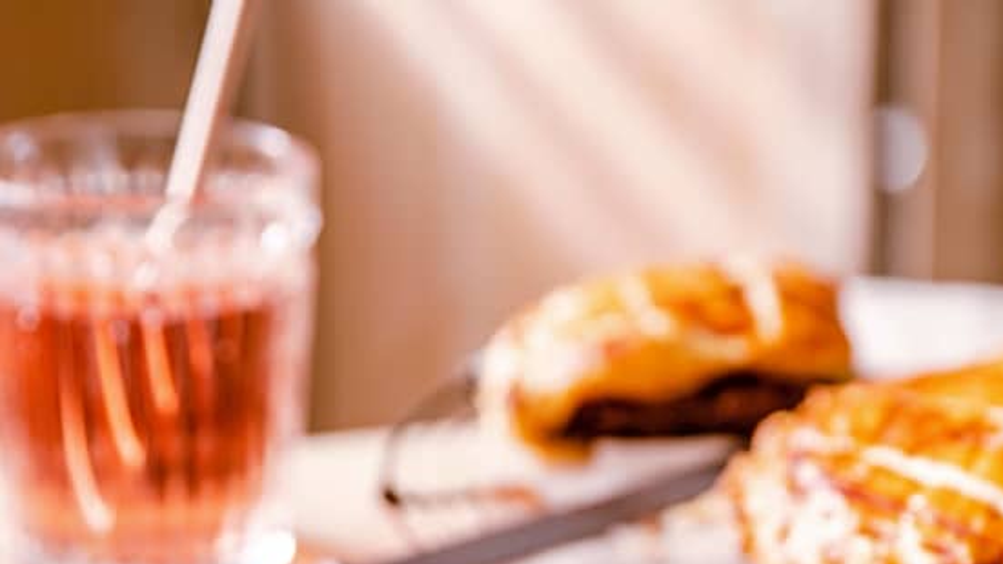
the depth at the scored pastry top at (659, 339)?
I'd estimate 0.908 m.
